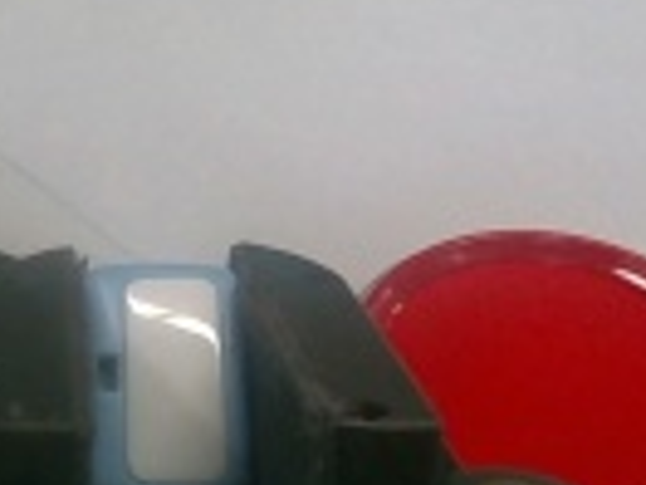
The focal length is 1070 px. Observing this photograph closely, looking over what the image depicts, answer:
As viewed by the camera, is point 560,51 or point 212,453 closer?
point 212,453

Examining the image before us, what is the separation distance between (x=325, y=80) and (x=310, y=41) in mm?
22

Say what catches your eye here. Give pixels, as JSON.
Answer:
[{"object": "small white-and-blue stamp", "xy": [159, 404]}]

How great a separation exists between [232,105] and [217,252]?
0.205 feet

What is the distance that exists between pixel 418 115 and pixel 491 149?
0.077 feet

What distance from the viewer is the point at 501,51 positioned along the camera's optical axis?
0.332 meters

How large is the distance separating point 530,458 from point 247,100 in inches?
5.75

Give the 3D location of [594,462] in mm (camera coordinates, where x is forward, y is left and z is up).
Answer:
(212, -48, -41)

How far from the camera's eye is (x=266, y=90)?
321 millimetres

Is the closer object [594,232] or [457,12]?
[594,232]

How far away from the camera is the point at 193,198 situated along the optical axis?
0.286 meters

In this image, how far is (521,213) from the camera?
0.925ft

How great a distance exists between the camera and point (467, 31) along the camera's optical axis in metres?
0.341

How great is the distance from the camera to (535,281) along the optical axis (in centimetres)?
24.5

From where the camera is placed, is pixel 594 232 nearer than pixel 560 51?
Yes

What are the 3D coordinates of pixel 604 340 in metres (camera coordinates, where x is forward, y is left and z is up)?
(0.234, -0.055, -0.020)

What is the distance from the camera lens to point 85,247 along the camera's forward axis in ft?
0.894

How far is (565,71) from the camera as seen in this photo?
0.325 m
